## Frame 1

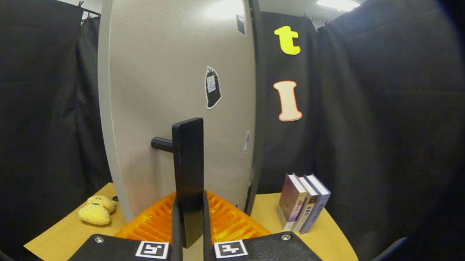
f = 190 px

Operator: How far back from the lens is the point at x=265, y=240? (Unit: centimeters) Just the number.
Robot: 7.6
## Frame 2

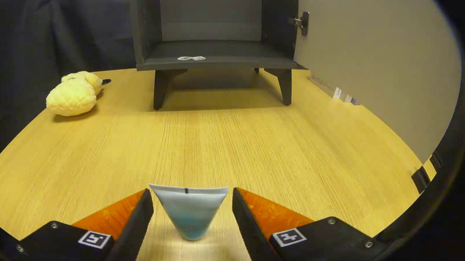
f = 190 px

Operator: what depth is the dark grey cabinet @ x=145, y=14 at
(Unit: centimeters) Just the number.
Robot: 28.0
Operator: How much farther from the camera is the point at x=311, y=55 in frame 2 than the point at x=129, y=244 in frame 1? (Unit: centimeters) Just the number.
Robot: 25.5
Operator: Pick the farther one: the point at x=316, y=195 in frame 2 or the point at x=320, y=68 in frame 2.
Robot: point at x=320, y=68 in frame 2
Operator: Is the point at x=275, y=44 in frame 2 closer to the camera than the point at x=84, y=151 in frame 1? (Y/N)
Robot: Y
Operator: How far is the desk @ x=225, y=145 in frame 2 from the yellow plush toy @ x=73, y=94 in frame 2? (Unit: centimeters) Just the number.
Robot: 33.5
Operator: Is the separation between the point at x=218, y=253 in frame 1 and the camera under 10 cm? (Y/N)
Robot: Y
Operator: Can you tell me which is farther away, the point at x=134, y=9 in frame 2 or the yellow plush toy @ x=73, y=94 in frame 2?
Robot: yellow plush toy @ x=73, y=94 in frame 2
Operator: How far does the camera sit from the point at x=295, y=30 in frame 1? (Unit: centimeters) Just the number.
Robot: 139.0
